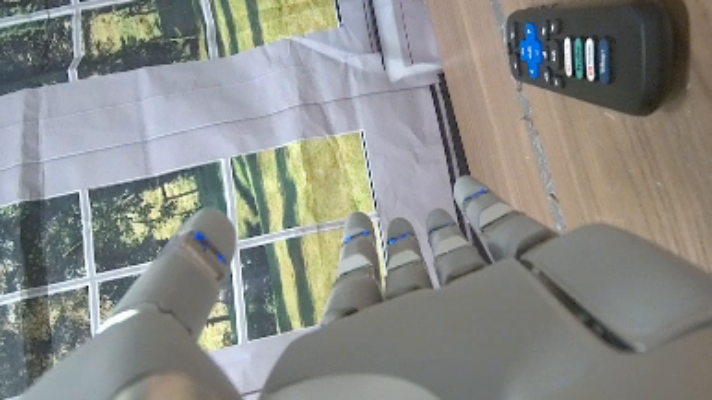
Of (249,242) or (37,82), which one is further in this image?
(37,82)

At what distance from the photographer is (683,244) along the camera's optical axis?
0.542ft

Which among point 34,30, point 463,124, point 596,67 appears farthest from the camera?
point 34,30

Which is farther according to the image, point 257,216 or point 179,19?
point 179,19

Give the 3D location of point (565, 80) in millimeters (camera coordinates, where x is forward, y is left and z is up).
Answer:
(196, -104, 55)

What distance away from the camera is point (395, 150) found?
571mm

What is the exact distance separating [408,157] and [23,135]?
1.747ft

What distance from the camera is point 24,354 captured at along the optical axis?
56.3 cm

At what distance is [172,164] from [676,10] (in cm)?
57.9

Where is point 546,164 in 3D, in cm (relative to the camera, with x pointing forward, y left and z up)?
(29.0, -14.0, 2.4)

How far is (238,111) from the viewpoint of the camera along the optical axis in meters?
0.595

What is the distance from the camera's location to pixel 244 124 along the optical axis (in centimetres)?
59.0

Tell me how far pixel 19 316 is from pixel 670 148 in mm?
711

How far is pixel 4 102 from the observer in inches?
24.52

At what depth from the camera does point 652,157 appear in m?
0.173

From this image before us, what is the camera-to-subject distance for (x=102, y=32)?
0.644m

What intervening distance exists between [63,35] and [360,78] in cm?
44.4

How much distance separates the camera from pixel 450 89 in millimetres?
555

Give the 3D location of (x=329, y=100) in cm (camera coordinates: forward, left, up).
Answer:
(58.5, 3.5, 12.9)

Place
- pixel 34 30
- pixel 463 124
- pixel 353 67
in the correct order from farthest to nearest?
1. pixel 34 30
2. pixel 353 67
3. pixel 463 124

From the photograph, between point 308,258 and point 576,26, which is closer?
point 576,26

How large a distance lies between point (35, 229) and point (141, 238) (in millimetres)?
138

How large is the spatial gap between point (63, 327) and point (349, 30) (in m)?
0.529
